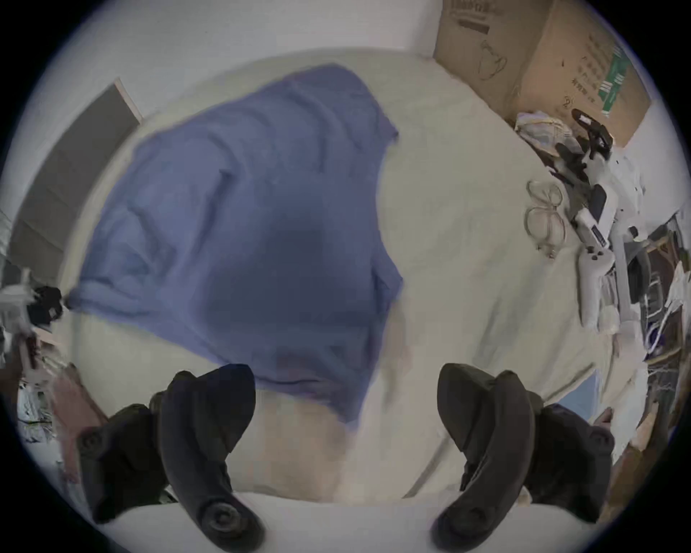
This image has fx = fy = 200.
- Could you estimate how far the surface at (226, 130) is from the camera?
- 23.6 cm
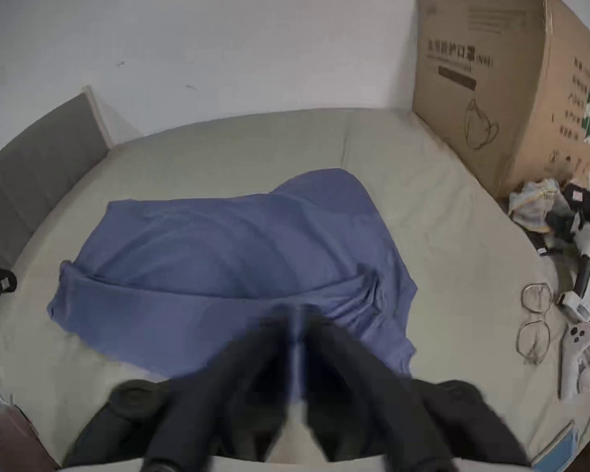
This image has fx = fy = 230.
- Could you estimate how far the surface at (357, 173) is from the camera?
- 46.5 cm
